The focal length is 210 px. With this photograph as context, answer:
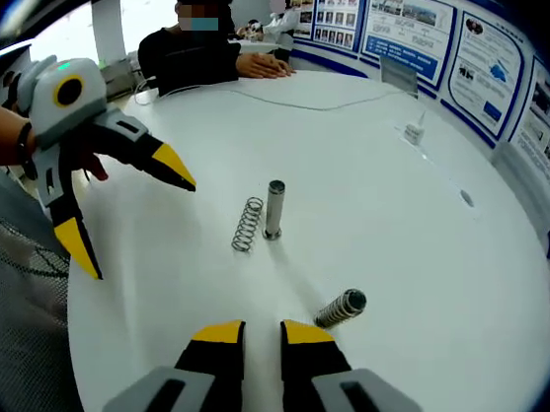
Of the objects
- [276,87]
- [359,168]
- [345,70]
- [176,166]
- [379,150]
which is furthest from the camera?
[345,70]

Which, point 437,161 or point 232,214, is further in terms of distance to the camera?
point 437,161

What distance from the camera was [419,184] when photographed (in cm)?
26.2

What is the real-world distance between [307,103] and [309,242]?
340 millimetres

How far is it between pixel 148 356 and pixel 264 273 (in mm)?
116

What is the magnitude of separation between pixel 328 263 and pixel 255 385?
0.376ft

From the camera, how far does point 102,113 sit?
13.5 cm

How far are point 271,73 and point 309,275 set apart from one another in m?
0.600

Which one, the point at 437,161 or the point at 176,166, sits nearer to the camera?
the point at 176,166

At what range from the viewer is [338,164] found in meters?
0.265

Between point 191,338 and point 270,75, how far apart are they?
0.648 meters

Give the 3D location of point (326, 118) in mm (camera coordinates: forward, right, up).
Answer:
(362, 98, 166)

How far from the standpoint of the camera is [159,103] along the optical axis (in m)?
0.408

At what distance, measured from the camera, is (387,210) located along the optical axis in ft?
0.715

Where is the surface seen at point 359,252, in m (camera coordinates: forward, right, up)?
(0.178, 0.079, -0.042)

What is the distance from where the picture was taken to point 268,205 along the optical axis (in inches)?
6.05

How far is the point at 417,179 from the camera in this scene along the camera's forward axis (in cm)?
27.0

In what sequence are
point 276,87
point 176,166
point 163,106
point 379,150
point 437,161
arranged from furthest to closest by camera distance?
point 276,87 → point 163,106 → point 437,161 → point 379,150 → point 176,166

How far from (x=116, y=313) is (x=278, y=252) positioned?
153 millimetres

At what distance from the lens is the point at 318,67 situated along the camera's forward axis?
2.887m

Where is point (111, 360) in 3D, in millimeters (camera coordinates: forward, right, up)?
(90, -129, -119)

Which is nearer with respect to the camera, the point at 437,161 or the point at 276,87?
the point at 437,161

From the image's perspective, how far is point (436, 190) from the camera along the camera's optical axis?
0.262 m
